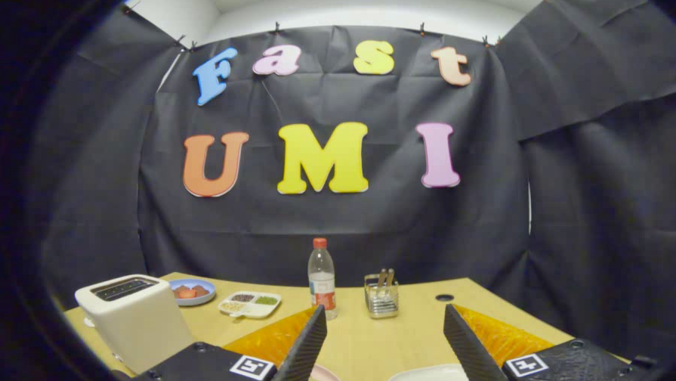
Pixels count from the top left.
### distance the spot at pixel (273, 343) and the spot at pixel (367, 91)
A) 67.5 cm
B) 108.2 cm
B) 108.2 cm

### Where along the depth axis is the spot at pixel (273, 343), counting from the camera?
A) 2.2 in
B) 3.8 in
B) 3.8 in

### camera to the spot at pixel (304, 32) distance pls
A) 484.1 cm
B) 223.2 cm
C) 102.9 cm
C) 102.9 cm

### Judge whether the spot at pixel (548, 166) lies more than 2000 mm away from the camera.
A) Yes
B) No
B) No

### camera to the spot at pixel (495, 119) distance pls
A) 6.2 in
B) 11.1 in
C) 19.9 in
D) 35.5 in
D) 35.5 in

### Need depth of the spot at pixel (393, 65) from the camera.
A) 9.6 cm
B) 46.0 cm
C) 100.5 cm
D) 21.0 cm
C) 100.5 cm

